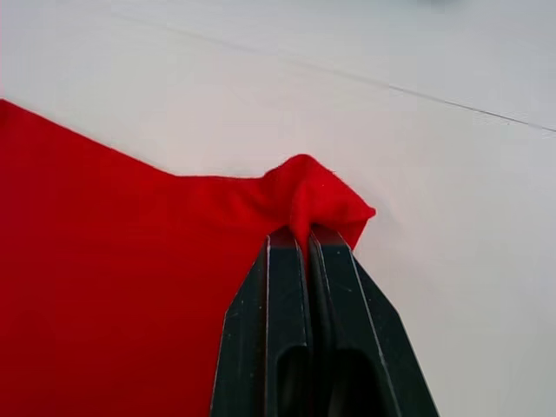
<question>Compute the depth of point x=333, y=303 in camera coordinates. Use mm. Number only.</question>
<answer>61</answer>
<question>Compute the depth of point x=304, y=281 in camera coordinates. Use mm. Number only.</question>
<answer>66</answer>
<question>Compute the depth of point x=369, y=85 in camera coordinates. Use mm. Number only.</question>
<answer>193</answer>
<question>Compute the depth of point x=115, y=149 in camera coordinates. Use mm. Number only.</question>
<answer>165</answer>
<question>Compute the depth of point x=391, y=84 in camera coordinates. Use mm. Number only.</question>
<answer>193</answer>
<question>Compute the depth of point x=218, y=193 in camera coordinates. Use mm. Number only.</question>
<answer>131</answer>
